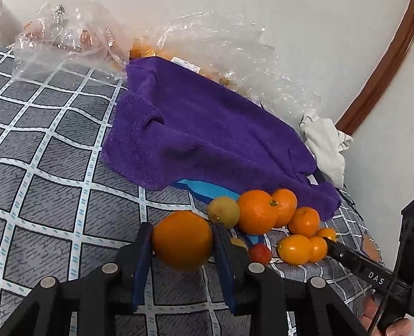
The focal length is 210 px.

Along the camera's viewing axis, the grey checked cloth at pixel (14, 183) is 91 mm out.
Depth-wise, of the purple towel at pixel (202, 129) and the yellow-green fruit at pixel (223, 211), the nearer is the yellow-green fruit.
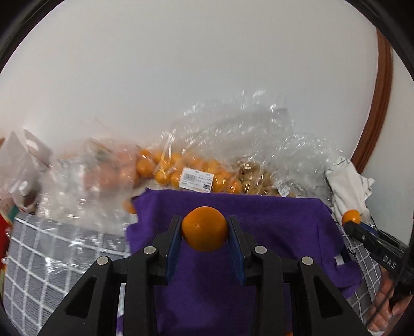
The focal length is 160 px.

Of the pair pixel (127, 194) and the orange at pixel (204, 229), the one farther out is pixel (127, 194).
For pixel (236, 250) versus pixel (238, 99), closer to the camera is pixel (236, 250).
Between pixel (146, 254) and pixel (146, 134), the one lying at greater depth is pixel (146, 134).
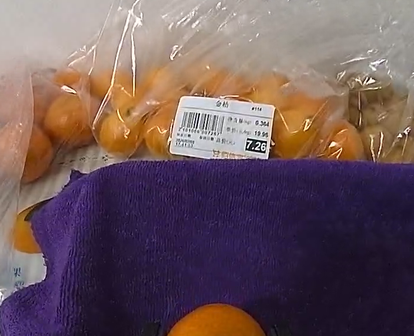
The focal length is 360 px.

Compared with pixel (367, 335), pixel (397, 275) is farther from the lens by 22 mm.
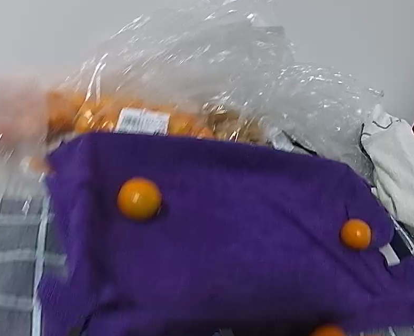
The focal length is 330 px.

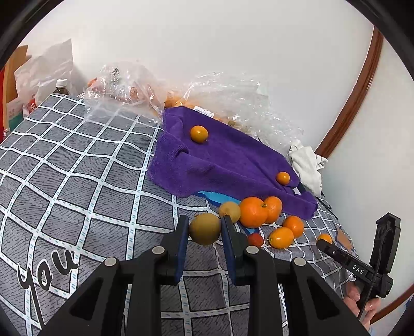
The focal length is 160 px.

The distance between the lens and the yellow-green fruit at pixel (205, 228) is 110 mm.
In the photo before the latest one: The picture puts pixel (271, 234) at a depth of 298 mm.
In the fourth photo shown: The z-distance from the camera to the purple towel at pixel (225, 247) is 265 mm.
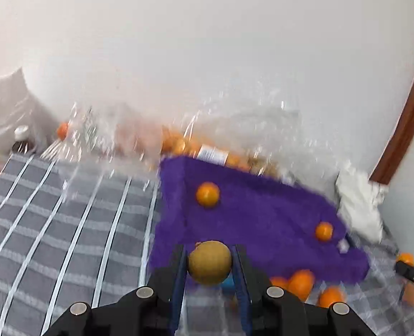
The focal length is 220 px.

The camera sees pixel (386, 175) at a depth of 608 mm.
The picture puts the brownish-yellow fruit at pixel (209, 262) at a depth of 104 mm.
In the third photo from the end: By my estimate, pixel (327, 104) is 484 mm from the camera.
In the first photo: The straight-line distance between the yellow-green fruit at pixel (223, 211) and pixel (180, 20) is 387 mm.
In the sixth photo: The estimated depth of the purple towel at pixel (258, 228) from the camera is 326 mm.
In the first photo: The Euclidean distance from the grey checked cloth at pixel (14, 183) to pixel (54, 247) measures 51 mm.
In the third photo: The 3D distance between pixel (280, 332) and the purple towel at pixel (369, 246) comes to 87 mm.
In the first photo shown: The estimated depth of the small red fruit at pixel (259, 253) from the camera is 152 mm.
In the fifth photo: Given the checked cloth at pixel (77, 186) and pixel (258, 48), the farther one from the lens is pixel (258, 48).
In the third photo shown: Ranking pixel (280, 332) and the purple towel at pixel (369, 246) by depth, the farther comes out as the purple towel at pixel (369, 246).
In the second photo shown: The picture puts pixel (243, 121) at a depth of 307 mm.
